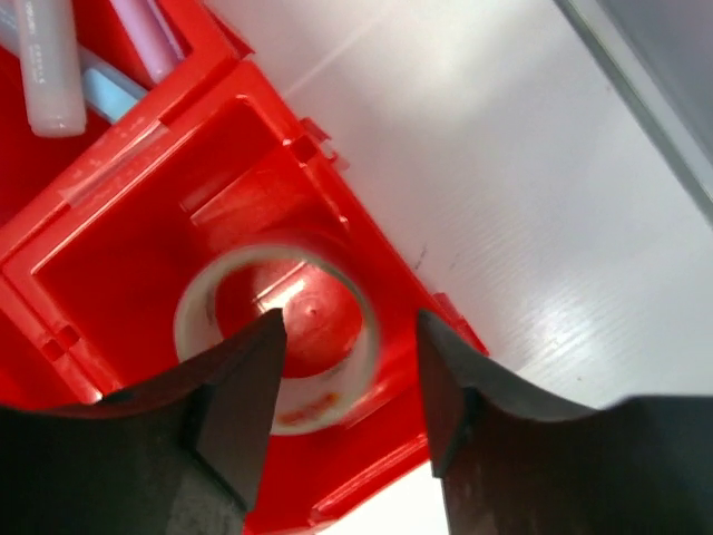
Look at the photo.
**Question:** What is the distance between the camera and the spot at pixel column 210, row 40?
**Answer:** roughly 13.9 cm

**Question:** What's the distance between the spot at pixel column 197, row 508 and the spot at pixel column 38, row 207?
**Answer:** roughly 13.0 cm

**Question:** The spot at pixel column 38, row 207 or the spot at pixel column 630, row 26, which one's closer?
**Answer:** the spot at pixel column 38, row 207

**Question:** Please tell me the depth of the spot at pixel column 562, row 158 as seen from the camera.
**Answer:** roughly 21.2 cm

